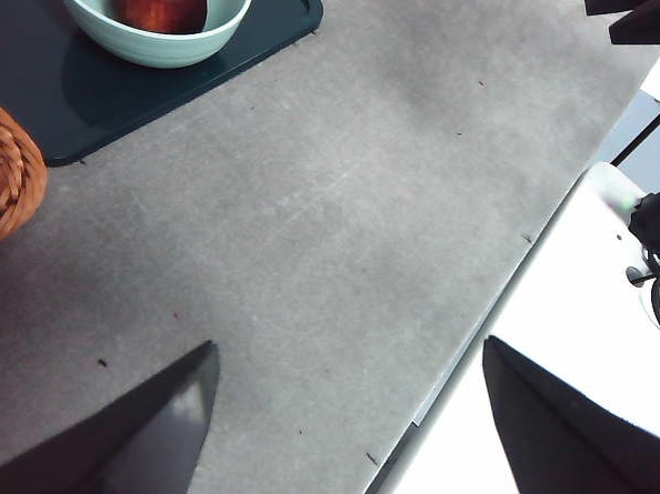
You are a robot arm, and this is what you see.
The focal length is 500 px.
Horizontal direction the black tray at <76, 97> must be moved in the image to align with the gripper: right.
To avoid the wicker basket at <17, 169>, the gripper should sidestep right.
